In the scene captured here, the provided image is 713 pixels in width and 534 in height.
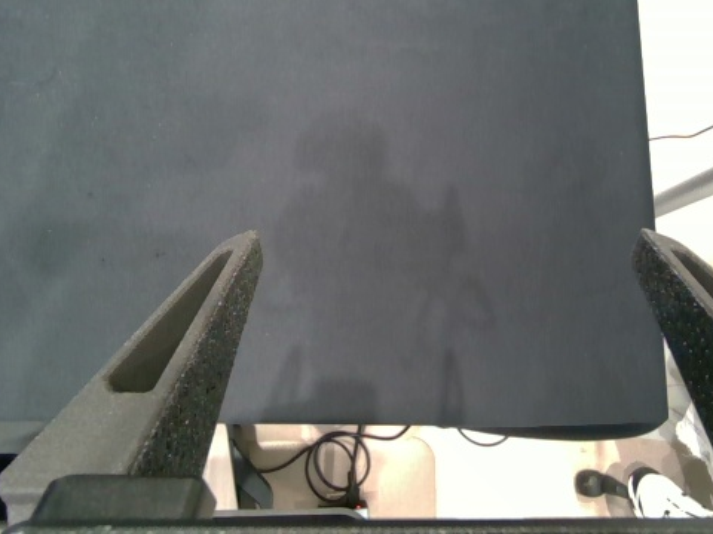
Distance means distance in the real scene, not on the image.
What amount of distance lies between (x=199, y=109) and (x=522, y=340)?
0.911 feet

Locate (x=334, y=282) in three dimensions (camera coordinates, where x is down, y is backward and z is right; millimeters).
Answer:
(11, -331, -14)

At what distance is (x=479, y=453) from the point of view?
43.46 inches

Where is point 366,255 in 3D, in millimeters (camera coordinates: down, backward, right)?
(-8, -336, 8)

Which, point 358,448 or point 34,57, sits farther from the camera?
point 358,448

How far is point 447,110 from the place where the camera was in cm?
36.0

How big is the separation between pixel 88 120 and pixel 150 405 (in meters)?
0.321

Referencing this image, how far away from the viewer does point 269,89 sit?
0.351 m

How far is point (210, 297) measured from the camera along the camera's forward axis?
10.2cm

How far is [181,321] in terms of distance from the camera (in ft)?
0.316

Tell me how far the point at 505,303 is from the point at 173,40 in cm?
30.0

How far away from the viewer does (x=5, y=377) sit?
1.003 feet

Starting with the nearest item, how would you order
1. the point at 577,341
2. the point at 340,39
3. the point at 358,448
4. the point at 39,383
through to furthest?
the point at 39,383 < the point at 577,341 < the point at 340,39 < the point at 358,448

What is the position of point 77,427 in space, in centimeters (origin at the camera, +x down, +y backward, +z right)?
(2.3, -7.3, -4.0)

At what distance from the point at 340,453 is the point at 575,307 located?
2.669 feet

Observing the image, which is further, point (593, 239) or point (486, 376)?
point (593, 239)

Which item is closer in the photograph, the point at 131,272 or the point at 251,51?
the point at 131,272

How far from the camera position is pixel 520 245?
0.346 meters

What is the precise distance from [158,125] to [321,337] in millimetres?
182

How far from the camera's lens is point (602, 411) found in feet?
1.081

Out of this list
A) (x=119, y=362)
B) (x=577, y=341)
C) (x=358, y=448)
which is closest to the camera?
(x=119, y=362)

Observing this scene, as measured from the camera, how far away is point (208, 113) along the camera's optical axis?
0.344 meters

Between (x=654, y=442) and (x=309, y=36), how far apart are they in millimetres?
1146
